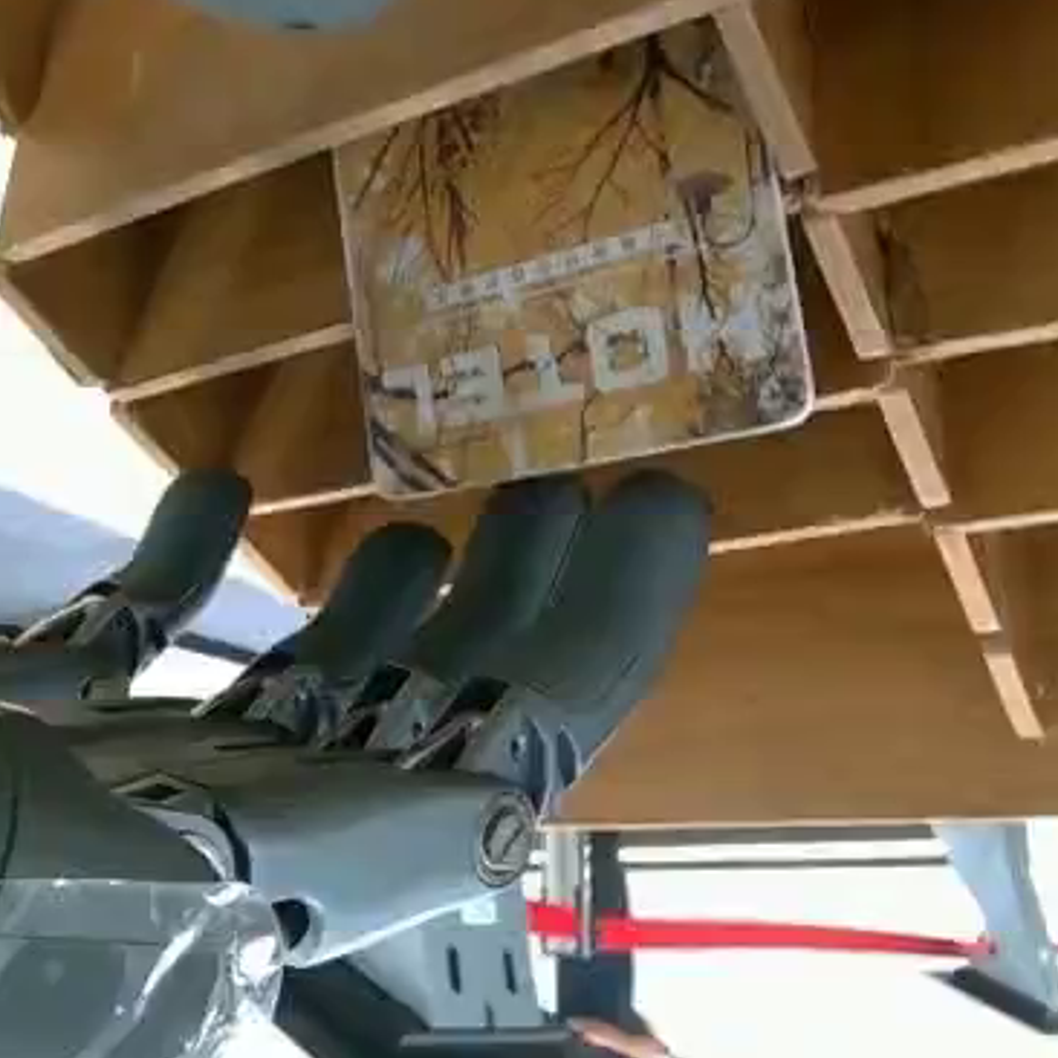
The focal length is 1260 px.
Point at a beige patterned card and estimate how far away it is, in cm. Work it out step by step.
Location: (576, 307)
Edge pixels: (353, 301), (784, 218)
Size in pixels = √((784 − 353)² + (301 − 218)²) = 439 px
Real size ≈ 5.0 cm
Distance from the camera = focal length × real size / size in pixels = 1260 × 5.0 / 439 = 14.4 cm
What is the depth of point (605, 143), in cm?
13.6
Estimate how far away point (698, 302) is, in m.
0.131
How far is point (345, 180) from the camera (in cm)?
15.1
